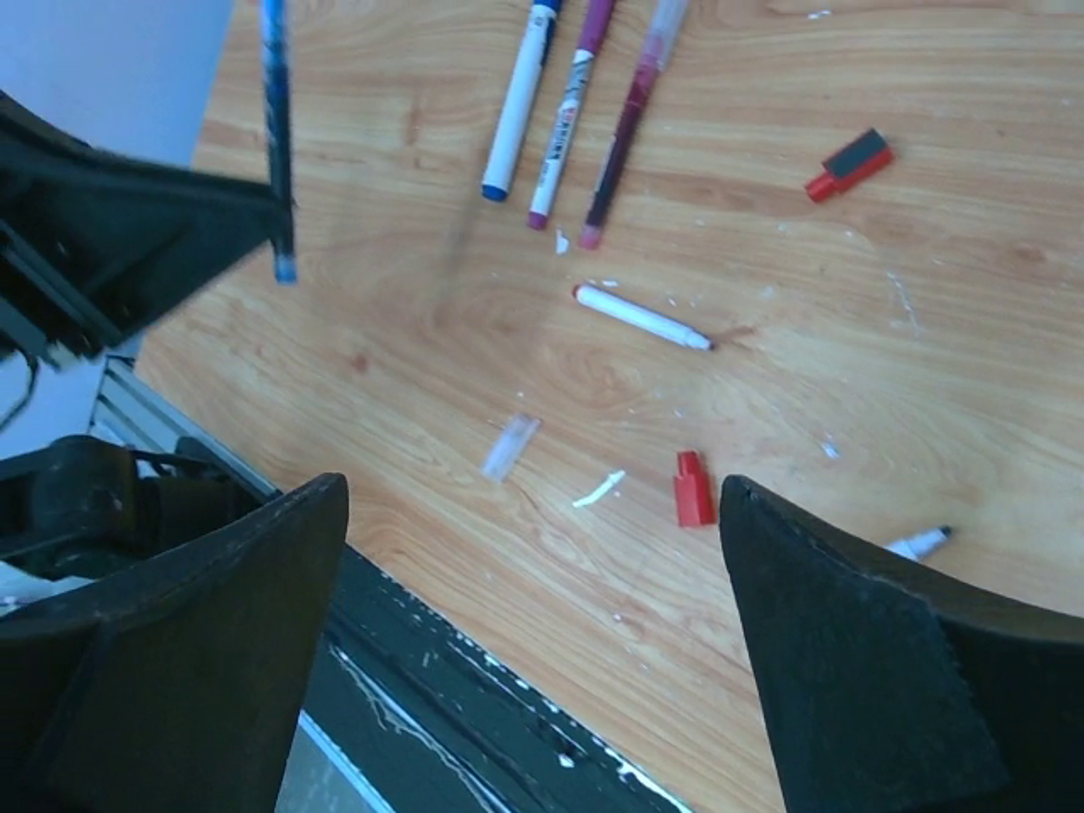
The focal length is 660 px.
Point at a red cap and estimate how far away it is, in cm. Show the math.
Pixel: (691, 488)
Edge pixels: (691, 452), (698, 527)
Size in the image = √((698 − 691)² + (527 − 452)²) = 75 px
Real size ≈ 3.4 cm
Distance = focal length × real size ÷ size in the image = 660 × 3.4 ÷ 75 = 29.9 cm
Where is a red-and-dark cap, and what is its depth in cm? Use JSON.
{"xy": [847, 165], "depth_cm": 26.8}
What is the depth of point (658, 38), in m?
0.336
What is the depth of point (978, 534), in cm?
23.8
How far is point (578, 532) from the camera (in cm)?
33.7
